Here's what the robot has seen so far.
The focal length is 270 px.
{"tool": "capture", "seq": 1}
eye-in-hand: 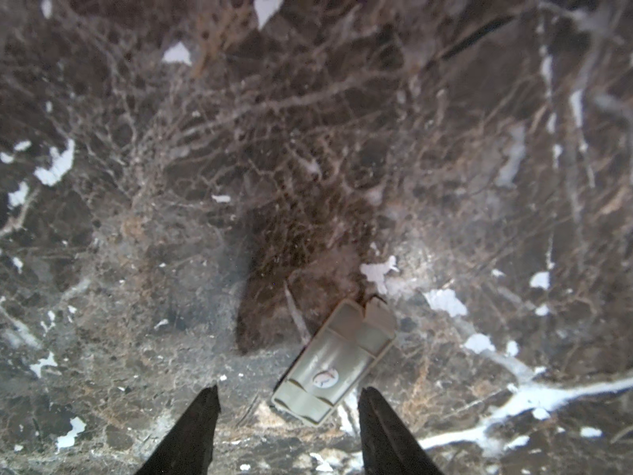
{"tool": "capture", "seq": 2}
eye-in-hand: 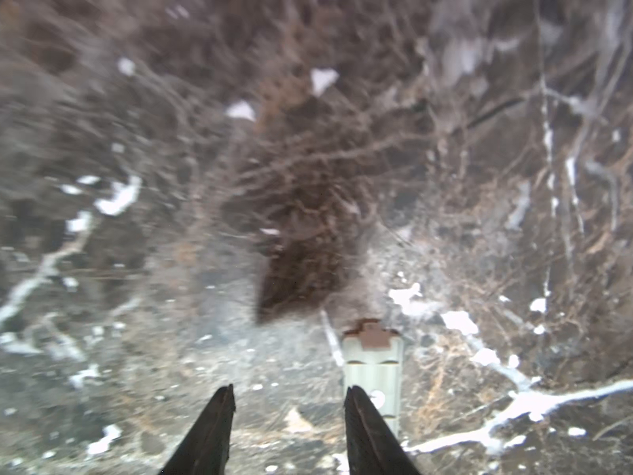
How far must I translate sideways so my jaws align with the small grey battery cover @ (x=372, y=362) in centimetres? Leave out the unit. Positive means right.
+4
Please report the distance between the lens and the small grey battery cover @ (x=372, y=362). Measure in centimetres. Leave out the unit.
12
